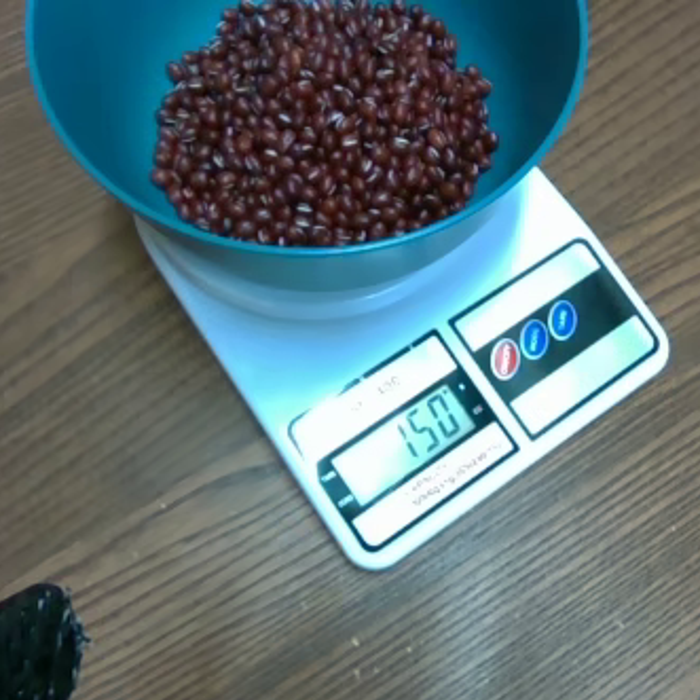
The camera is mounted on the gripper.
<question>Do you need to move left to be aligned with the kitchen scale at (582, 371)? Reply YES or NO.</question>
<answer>NO</answer>
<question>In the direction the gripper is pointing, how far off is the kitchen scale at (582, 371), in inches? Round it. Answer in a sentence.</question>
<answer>Along where the gripper points, the separation between its tips and the kitchen scale at (582, 371) is 7 in.</answer>
